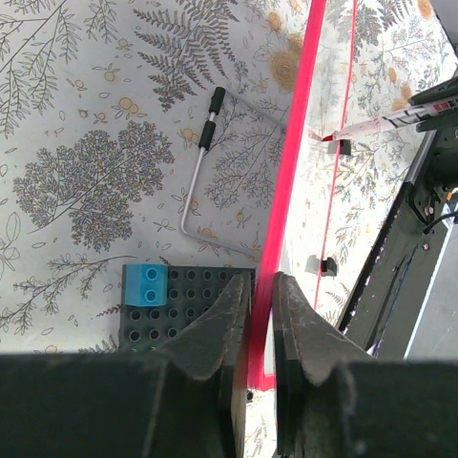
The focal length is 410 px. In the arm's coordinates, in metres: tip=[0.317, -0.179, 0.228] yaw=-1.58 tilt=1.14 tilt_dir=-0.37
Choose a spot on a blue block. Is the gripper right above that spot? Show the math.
Blue block: pixel (144, 281)
Where the gripper would land: (98, 288)
Offset right in the picture ≈ 0.027 m
Offset up in the picture ≈ 0.005 m
Picture right, in the arm's axes = (cos(yaw), sin(yaw)) = (cos(-1.58), sin(-1.58)) = (-0.009, -1.000)
Picture up, in the arm's axes = (-sin(yaw), cos(yaw)) = (1.000, -0.009)
Move = offset right × picture right + offset up × picture up = 0.027 × (-0.009, -1.000) + 0.005 × (1.000, -0.009) = (0.005, -0.027) m
New position = tip + move = (0.317, -0.179) + (0.005, -0.027) = (0.322, -0.206) m
Length of the move = √(0.005² + (-0.027)²) = 0.027 m
Lined up (within 0.02 m)? 0.027 ≥ 0.02, so no
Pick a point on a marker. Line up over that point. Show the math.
Marker: pixel (408, 116)
Where the gripper would land: (98, 288)
Offset right in the picture ≈ 0.113 m
Offset up in the picture ≈ 0.100 m
Picture right, in the arm's axes = (cos(yaw), sin(yaw)) = (cos(-1.58), sin(-1.58)) = (-0.009, -1.000)
Picture up, in the arm's axes = (-sin(yaw), cos(yaw)) = (1.000, -0.009)
Move = offset right × picture right + offset up × picture up = 0.113 × (-0.009, -1.000) + 0.100 × (1.000, -0.009) = (0.099, -0.114) m
New position = tip + move = (0.317, -0.179) + (0.099, -0.114) = (0.416, -0.293) m
Length of the move = √(0.099² + (-0.114)²) = 0.151 m
Lined up before the move (within 0.02 m)? 0.151 ≥ 0.02, so no
